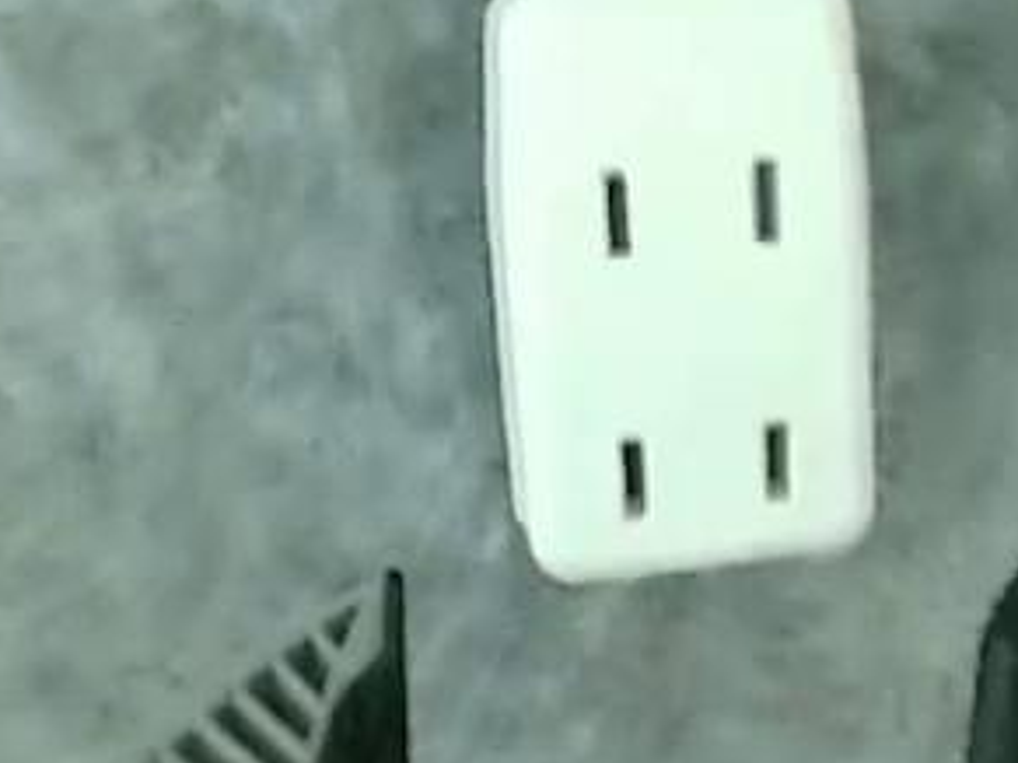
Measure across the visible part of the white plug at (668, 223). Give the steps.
True size ≈ 3.2 cm
Endpoints: (490, 233), (867, 213)
Size in pixels = √((867 - 490)² + (233 - 213)²) = 378 px
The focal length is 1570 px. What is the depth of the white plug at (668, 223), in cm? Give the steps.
Distance = focal length · true size / size in pixels = 1570 · 3.2 / 378 = 13.3 cm
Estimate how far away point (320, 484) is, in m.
0.150
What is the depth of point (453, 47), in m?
0.143
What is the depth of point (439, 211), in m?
0.146
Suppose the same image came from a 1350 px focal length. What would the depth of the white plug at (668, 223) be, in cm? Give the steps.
Distance = focal length · true size / size in pixels = 1350 · 3.2 / 378 = 11.4 cm
